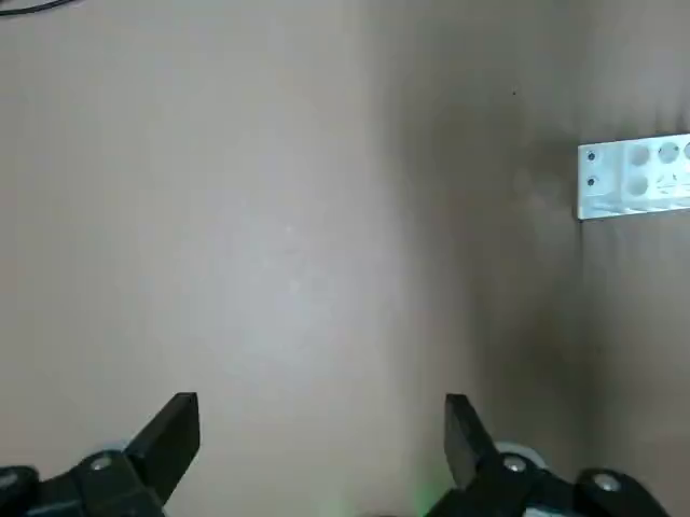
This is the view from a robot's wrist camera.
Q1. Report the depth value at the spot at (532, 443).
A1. Around 659 millimeters.

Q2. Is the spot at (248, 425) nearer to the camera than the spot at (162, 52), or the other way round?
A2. The spot at (162, 52) is the nearer one.

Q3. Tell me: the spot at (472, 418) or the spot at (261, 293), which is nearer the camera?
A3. I'd say the spot at (472, 418).

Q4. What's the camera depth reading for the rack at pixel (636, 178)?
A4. It's 544 millimeters away.

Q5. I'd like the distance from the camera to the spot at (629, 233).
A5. 581 millimeters from the camera.

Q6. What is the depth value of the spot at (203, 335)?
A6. 615 millimeters from the camera.

